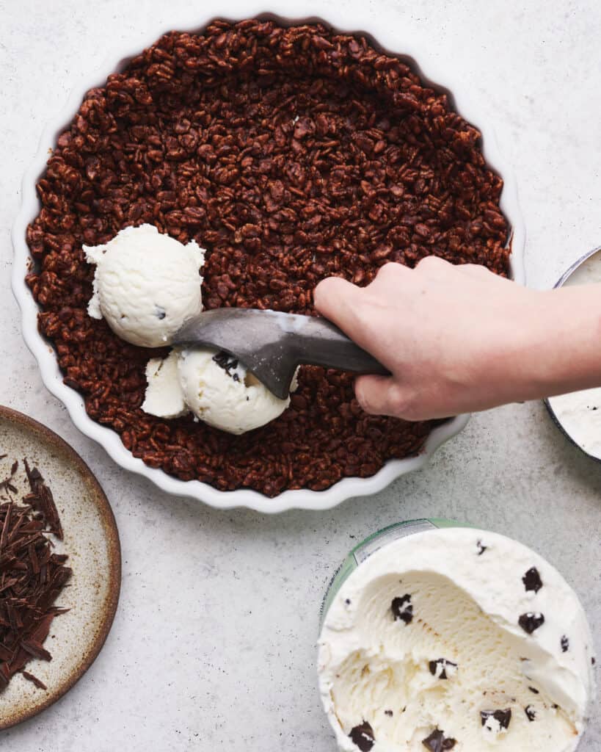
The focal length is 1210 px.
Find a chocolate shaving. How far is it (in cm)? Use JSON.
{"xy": [42, 500], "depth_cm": 65.1}
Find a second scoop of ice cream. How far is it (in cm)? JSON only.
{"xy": [210, 390], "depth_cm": 59.8}
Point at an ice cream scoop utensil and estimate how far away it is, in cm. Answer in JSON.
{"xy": [277, 343], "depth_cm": 58.4}
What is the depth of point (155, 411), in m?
0.619
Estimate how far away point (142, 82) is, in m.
0.608
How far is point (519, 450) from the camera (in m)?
0.672
